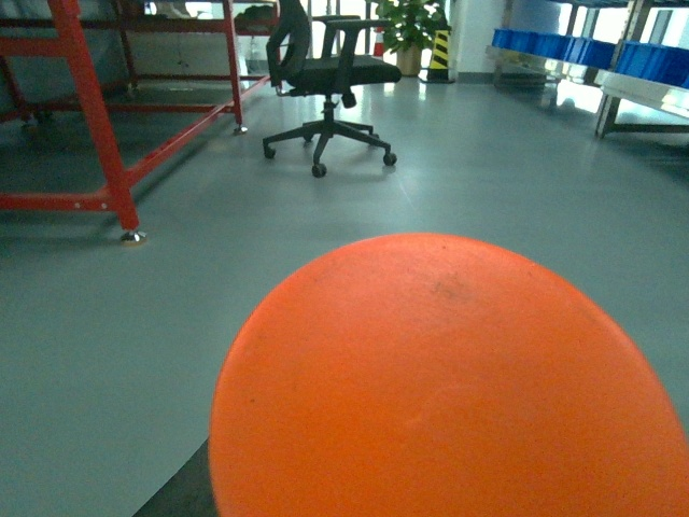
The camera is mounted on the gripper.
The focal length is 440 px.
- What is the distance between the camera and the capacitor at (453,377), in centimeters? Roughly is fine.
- 8 centimeters
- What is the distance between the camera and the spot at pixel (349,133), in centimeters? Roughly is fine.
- 210 centimeters
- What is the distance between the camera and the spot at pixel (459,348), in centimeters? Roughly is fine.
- 9 centimeters
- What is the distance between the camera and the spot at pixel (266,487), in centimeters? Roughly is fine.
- 7 centimeters
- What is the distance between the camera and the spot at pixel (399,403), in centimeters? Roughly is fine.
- 8 centimeters
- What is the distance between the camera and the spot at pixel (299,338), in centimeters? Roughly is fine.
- 9 centimeters
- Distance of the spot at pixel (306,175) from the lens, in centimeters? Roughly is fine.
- 195 centimeters
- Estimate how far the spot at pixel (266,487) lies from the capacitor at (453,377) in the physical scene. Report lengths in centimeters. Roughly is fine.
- 4 centimeters
